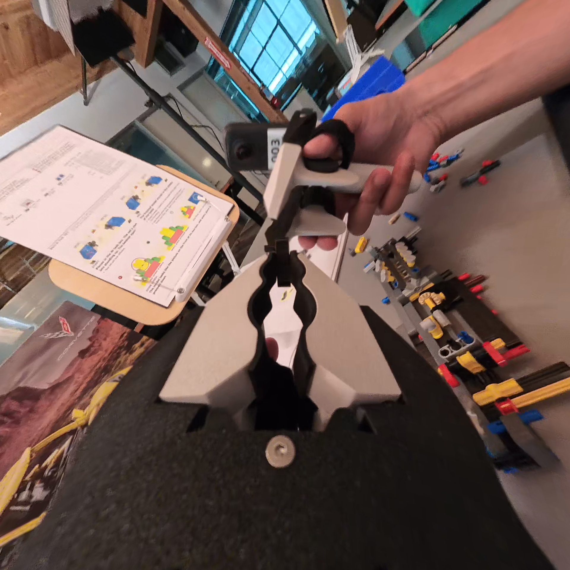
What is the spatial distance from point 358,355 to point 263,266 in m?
0.06

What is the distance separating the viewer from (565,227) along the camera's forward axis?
6.65 inches

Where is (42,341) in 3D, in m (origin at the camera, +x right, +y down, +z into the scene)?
(-0.322, 0.075, 0.318)

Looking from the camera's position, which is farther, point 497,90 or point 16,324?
point 16,324

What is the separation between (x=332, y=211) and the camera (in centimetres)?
21.8

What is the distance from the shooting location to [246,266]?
2.217 feet

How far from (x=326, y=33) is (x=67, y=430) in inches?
283.27

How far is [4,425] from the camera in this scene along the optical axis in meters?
0.27

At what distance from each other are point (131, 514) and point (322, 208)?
211mm

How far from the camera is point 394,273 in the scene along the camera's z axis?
0.22 meters

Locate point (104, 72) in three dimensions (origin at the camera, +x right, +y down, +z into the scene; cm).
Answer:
(-277.4, -326.7, 367.8)

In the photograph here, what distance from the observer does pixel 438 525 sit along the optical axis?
41 mm

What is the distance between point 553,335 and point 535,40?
0.23 meters

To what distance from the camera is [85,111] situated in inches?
135.61

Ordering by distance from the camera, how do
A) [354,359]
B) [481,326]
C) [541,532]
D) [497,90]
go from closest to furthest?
1. [354,359]
2. [541,532]
3. [481,326]
4. [497,90]

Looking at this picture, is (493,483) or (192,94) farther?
(192,94)

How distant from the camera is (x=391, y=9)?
188.3cm

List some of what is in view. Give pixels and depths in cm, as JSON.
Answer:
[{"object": "part-built chassis", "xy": [447, 324], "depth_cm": 18.2}, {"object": "desk", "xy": [508, 234], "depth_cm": 19.5}]
